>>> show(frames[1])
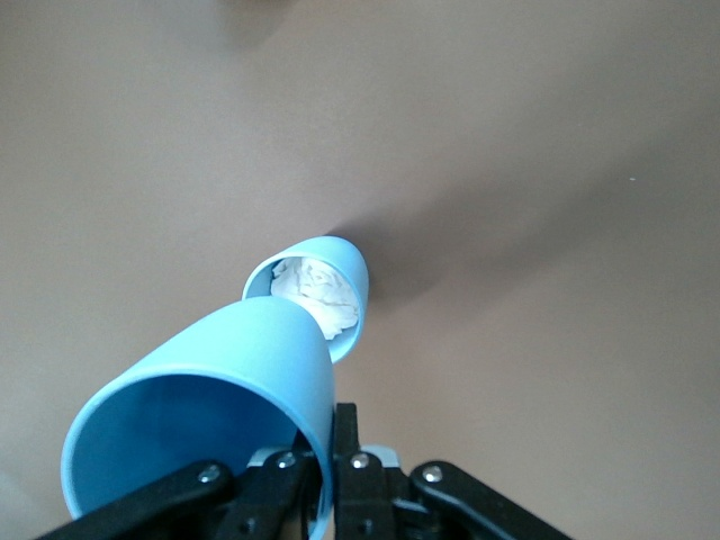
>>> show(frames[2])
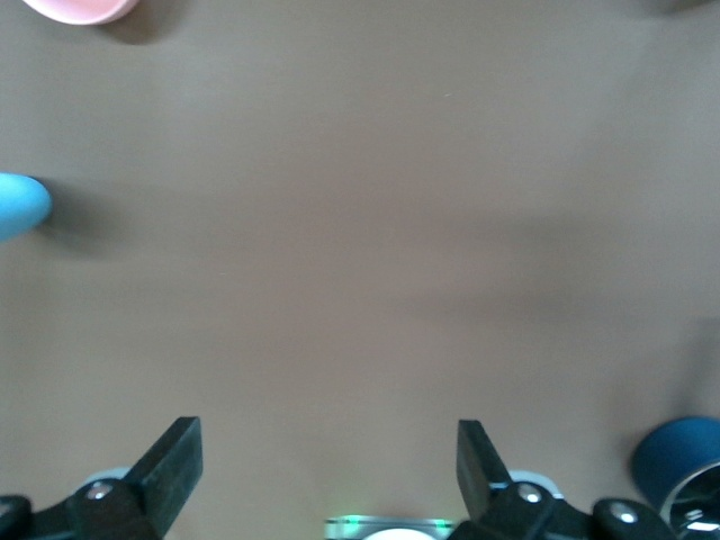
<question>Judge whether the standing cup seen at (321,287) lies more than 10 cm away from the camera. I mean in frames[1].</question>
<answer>Yes.</answer>
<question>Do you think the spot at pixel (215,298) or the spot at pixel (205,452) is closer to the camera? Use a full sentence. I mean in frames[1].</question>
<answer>Between the spot at pixel (215,298) and the spot at pixel (205,452), the one closer to the camera is the spot at pixel (205,452).</answer>
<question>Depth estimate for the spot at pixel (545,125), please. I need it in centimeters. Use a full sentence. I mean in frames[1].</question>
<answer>The spot at pixel (545,125) sits 32 cm from the camera.</answer>
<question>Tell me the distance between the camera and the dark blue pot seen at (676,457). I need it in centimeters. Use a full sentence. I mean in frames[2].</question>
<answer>From the lens, the dark blue pot seen at (676,457) is about 55 cm away.</answer>
